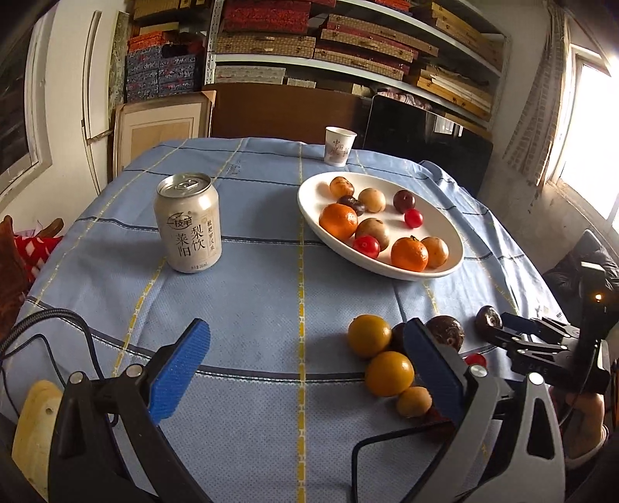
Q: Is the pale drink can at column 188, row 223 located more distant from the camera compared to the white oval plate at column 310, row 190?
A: no
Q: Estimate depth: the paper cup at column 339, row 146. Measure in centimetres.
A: ~48.9 cm
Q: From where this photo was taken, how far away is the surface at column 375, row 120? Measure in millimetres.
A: ~1108 mm
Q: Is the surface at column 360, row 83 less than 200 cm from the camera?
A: yes
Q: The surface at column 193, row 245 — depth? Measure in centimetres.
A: ~20.4 cm
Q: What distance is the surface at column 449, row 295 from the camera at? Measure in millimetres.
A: ~264 mm
